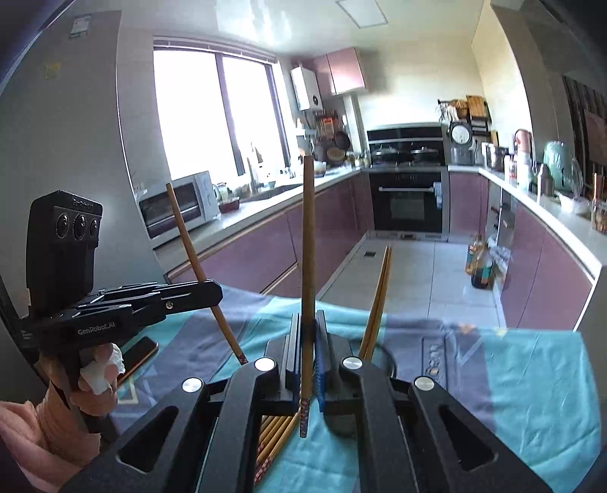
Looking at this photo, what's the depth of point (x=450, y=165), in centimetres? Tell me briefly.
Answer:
Estimated at 179 cm.
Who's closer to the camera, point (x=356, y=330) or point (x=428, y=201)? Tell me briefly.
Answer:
Point (x=356, y=330) sits closer.
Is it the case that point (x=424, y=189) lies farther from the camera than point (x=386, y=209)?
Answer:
No.
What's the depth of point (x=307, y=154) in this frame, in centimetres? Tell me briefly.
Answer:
That's 228 cm.
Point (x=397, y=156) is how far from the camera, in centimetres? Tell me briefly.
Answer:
Maybe 210 cm.
